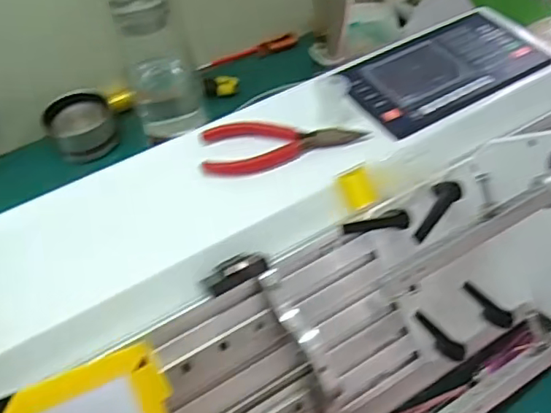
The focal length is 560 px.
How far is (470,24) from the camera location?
505mm

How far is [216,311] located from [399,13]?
54.8 centimetres

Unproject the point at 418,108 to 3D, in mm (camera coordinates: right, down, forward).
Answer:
(114, -78, 439)

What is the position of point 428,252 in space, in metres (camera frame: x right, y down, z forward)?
(0.082, 0.025, 0.297)

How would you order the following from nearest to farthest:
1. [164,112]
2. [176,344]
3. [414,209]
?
[176,344] < [414,209] < [164,112]

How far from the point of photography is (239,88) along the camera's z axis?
2.302 ft

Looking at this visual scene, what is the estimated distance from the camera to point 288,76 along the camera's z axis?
2.373 feet

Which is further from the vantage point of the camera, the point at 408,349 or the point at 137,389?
the point at 408,349

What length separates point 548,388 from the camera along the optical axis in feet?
1.36

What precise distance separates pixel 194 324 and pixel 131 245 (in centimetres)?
13.9

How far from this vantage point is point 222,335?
0.35m

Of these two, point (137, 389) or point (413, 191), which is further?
point (413, 191)

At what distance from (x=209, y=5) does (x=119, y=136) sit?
0.23 metres

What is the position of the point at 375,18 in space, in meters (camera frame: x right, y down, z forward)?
(0.134, -0.251, 0.741)

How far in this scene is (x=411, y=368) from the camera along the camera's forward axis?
39.5 centimetres

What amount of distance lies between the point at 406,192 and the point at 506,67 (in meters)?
0.17

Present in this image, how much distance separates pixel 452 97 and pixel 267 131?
15.1cm

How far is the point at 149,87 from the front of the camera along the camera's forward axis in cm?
60.4

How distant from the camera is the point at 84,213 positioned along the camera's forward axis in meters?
0.44

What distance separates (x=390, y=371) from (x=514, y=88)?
0.25m

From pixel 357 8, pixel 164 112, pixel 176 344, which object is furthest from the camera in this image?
pixel 357 8

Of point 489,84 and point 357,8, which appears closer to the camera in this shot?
point 489,84

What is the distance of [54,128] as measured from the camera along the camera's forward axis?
24.97 inches
